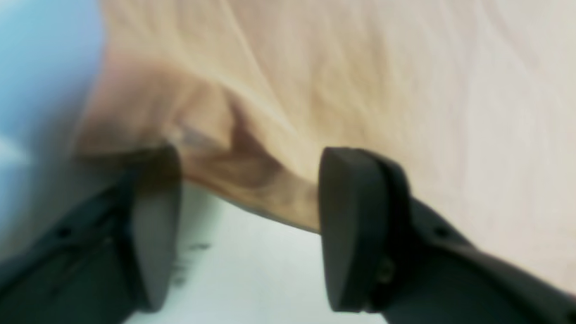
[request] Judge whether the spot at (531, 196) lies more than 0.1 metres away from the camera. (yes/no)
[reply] yes
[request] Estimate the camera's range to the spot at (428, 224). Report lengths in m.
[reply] 0.085 metres
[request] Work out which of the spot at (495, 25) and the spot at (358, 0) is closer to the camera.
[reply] the spot at (358, 0)
